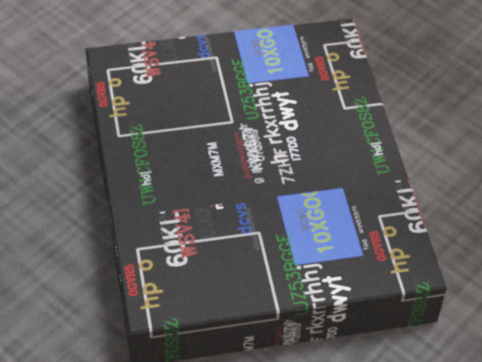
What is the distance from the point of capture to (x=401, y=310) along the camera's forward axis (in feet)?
1.460

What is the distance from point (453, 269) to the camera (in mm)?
473

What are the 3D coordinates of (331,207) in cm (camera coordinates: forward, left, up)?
(45.9, -3.4, -1.0)

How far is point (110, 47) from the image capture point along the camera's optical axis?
1.668 ft

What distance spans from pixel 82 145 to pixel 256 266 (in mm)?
107

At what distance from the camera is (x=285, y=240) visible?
17.70 inches

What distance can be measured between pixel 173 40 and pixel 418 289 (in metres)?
0.153

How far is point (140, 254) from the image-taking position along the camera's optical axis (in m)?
0.444

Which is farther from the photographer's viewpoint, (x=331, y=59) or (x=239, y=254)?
(x=331, y=59)

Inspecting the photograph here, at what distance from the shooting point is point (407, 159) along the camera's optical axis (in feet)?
1.663

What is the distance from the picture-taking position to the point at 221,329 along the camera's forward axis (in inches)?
17.01

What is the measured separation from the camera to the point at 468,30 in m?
0.555

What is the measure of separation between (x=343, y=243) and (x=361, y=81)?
0.272 ft

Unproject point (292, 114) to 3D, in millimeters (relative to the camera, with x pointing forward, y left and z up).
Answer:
(488, -21, 27)

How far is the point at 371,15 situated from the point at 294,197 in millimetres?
134

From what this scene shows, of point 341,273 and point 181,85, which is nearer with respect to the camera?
point 341,273

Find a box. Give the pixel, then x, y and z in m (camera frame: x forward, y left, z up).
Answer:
[256, 193], at (0.463, -0.006, -0.005)

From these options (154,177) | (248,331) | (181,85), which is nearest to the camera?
(248,331)
